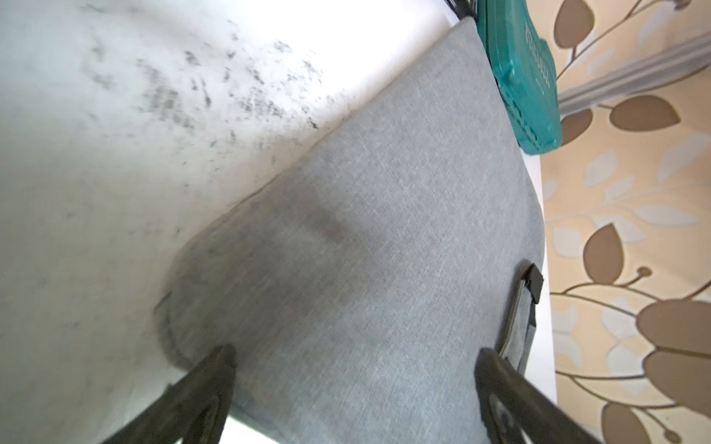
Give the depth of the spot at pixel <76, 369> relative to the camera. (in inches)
I'd say 3.5 inches.
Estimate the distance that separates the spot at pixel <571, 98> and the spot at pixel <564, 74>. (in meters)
Somewhere around 0.063 meters.
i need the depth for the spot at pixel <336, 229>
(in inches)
Maybe 5.6 inches.
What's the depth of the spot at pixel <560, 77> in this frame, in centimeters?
Somewhere near 52.5 centimeters.
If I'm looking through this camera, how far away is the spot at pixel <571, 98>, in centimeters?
Depth: 55.2 centimeters.
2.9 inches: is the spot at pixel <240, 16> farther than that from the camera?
yes
